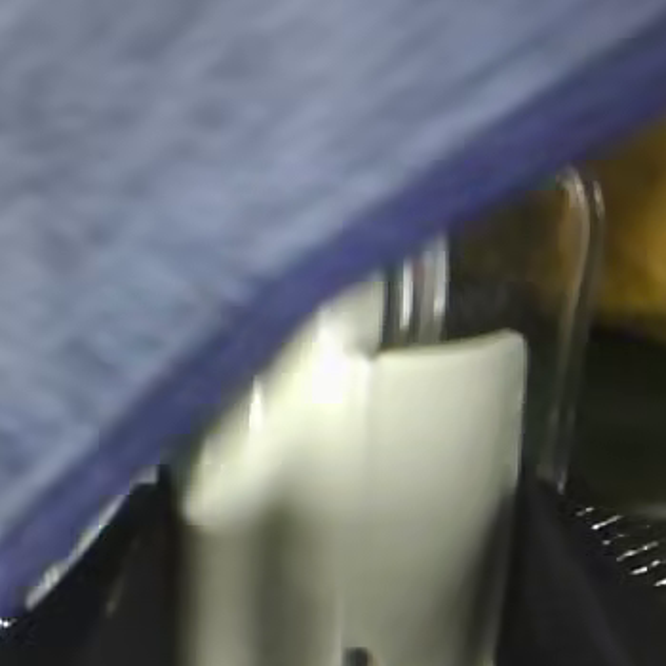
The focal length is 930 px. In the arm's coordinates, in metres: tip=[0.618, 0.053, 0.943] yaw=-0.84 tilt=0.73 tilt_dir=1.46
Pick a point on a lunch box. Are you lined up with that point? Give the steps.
Lunch box: pixel (343, 564)
Where the gripper would land, going straight down: (337, 534)
Offset right in the picture ≈ 0.013 m
Offset up in the picture ≈ 0.000 m
Picture right, in the arm's axes = (cos(yaw), sin(yaw)) = (cos(-0.84), sin(-0.84)) = (0.667, -0.745)
Picture up, in the arm's axes = (-sin(yaw), cos(yaw)) = (0.745, 0.667)
Move = offset right × picture right + offset up × picture up = 0.013 × (0.667, -0.745) + 0.000 × (0.745, 0.667) = (0.009, -0.010) m
New position = tip + move = (0.618, 0.053) + (0.009, -0.010) = (0.627, 0.043) m
Distance to move = √(0.009² + (-0.010)²) = 0.013 m
Lined up (within 0.02 m)? 0.013 < 0.02, so yes
